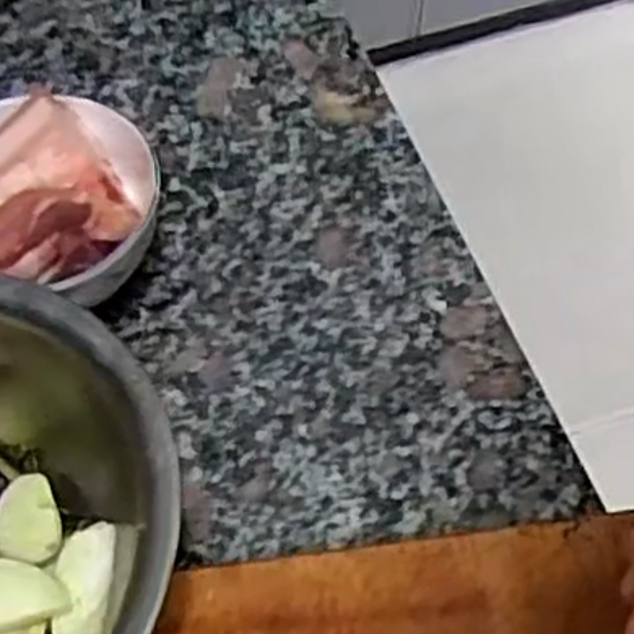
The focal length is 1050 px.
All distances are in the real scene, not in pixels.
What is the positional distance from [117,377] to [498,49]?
4.661ft

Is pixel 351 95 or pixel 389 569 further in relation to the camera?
pixel 351 95

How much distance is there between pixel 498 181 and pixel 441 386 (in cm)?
146.2

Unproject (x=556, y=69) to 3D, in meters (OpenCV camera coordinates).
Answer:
(0.387, -0.399, 1.788)

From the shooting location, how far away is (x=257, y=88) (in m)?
0.647

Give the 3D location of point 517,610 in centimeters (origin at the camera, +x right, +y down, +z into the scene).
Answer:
(8.7, 12.7, 45.2)

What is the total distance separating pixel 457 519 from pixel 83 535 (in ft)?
0.575

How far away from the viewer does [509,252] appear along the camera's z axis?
81.06 inches

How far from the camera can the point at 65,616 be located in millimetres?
433

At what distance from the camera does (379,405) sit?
0.531m

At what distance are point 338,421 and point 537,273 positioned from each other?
162.8 cm

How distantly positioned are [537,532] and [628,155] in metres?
1.563

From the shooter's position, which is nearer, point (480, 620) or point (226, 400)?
point (480, 620)

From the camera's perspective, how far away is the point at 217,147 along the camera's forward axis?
623mm

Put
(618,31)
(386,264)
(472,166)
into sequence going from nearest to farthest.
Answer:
(386,264) < (618,31) < (472,166)

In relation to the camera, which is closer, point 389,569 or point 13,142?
point 389,569

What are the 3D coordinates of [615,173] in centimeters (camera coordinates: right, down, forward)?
(53.1, -25.3, 195.3)

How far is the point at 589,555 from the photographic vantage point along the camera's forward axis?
46.4 centimetres

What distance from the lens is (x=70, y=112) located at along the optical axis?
556 mm

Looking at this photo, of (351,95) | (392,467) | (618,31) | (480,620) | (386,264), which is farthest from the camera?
(618,31)

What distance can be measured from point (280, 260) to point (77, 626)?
234 millimetres

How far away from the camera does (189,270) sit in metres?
0.575

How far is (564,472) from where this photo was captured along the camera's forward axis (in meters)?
0.511
